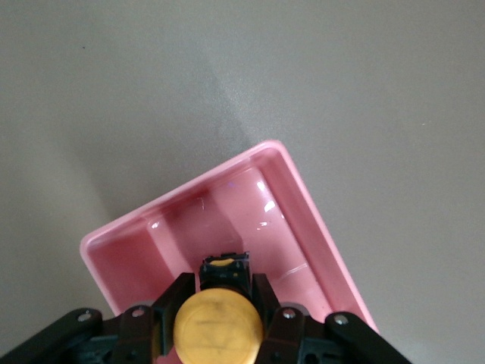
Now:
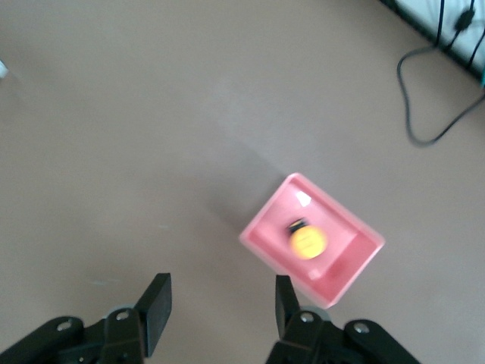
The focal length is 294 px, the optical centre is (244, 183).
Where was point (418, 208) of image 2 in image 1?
[460, 315]
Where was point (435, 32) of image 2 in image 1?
out of view
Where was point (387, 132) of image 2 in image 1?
[470, 157]
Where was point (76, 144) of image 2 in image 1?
out of view
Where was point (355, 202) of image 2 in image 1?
[358, 258]
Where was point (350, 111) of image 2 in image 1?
[424, 87]
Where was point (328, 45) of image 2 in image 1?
out of view
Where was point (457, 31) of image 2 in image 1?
out of view
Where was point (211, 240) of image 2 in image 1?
[52, 214]
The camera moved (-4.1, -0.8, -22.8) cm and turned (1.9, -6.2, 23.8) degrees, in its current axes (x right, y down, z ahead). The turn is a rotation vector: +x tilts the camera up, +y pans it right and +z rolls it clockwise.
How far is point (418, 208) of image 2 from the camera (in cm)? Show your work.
Match in image 1: (460, 315)
Lens distortion: small
With the camera's turn undone = (460, 315) rotated by (-1.9, 6.2, -23.8) degrees = (558, 223)
Disparity in x = 558 − 418 = 140 px
Pixels from centre = 558 − 244 = 314 px
Depth = (focal length × move right − pixels from centre × move ahead) / disparity = (294 × (-4.1) − 314 × (-22.8)) / 140 = (-1205.4 − (-7159.2)) / 140 = 5953.8 / 140 = 42.5 cm
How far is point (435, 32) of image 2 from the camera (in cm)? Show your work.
Match in image 1: out of view, so can't triangulate
Estimated depth ≈ 41.8 cm
